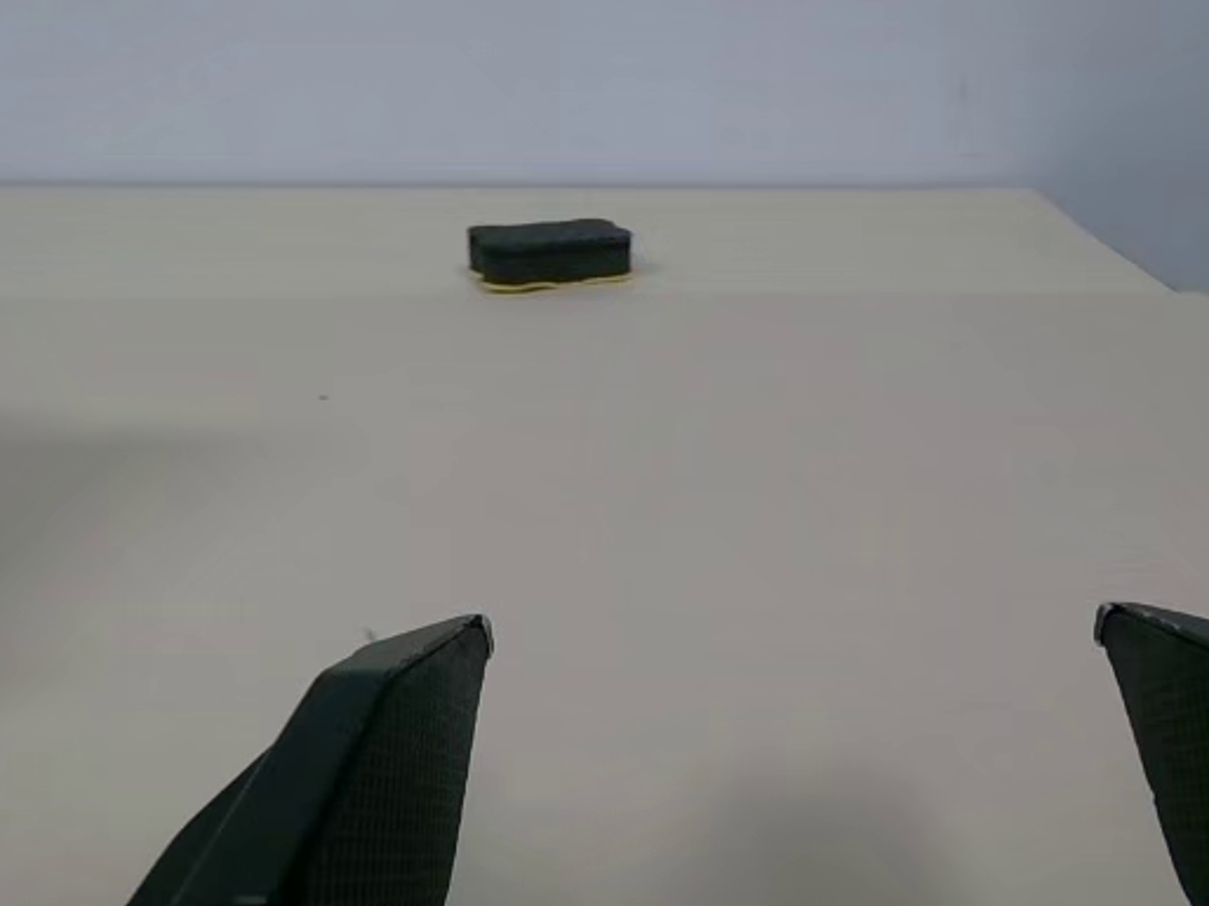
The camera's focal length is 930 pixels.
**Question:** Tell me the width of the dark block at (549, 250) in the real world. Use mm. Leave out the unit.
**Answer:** 28

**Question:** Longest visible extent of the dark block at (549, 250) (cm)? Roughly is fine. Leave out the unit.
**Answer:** 7

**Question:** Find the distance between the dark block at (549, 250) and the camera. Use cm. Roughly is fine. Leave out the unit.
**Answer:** 40

